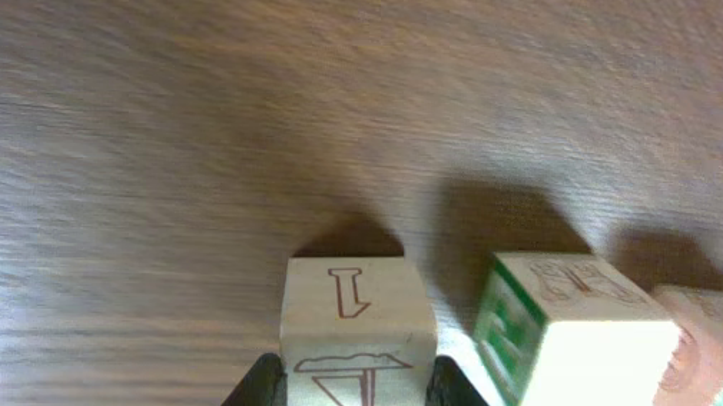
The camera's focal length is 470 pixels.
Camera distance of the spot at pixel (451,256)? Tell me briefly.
Close to 4.7 inches.
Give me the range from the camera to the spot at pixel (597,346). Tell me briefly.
3.8 inches or so.
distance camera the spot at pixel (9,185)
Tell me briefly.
3.8 inches or so.
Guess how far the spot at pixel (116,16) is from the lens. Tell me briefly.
About 3.5 inches from the camera.
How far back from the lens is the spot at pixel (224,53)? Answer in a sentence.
It's about 3.7 inches away.
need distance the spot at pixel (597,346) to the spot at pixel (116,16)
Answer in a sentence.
It's about 4.6 inches.
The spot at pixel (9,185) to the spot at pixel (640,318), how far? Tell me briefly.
About 5.3 inches, straight-line.
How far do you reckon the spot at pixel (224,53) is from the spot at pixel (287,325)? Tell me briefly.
Approximately 2.2 inches.
